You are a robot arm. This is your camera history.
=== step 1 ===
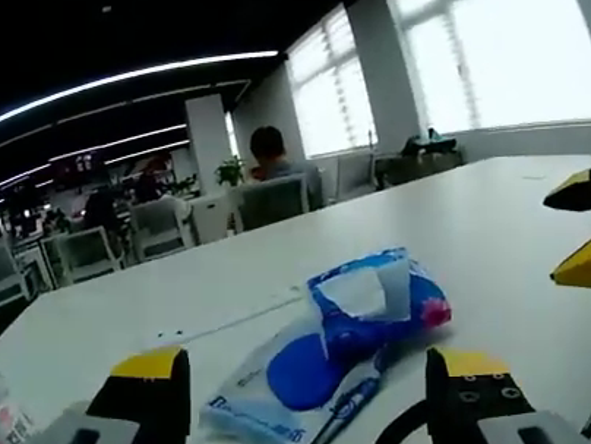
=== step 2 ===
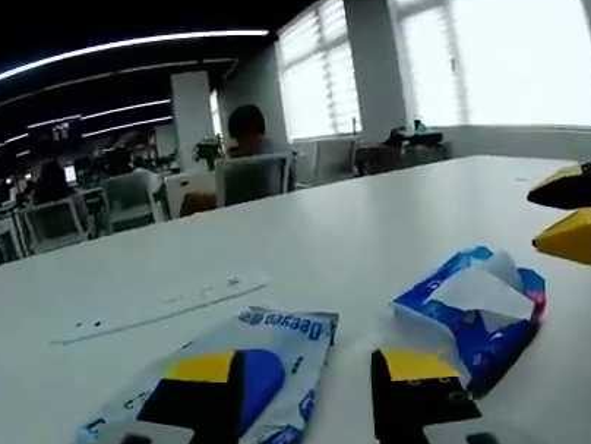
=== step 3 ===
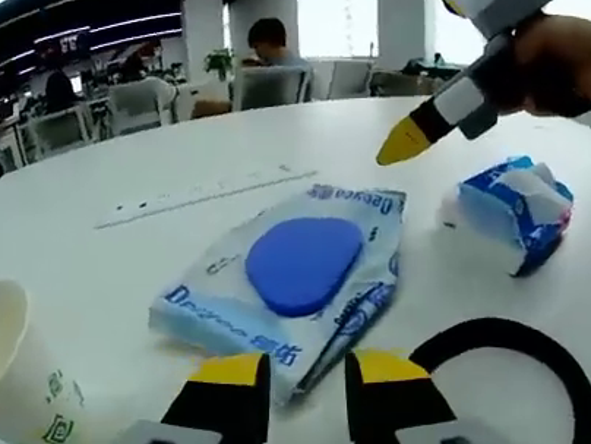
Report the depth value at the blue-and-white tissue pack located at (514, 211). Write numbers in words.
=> twenty-one centimetres
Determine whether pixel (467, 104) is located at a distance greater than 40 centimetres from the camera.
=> no
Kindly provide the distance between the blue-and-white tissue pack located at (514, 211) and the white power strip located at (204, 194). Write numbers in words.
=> thirty-four centimetres
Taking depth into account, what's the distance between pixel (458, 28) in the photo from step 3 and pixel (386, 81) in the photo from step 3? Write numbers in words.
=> eighty-three centimetres
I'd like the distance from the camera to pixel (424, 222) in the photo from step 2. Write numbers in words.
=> fifty-seven centimetres
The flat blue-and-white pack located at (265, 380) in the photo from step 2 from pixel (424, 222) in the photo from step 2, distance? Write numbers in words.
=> forty-six centimetres
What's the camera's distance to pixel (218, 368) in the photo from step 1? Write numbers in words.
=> thirty-three centimetres
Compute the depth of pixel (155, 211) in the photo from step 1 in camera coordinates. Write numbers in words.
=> two hundred sixty-five centimetres
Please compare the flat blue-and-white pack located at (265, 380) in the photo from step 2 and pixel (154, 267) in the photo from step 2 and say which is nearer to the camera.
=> the flat blue-and-white pack located at (265, 380) in the photo from step 2
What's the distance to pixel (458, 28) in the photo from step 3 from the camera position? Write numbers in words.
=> one hundred ninety-six centimetres
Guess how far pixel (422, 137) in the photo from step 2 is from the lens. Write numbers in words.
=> two hundred eighteen centimetres
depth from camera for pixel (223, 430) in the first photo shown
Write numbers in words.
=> twenty-two centimetres
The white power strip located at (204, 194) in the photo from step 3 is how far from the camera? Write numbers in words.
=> thirty-eight centimetres
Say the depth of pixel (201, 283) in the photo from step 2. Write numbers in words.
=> forty-four centimetres
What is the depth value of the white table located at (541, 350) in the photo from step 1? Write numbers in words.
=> twenty centimetres
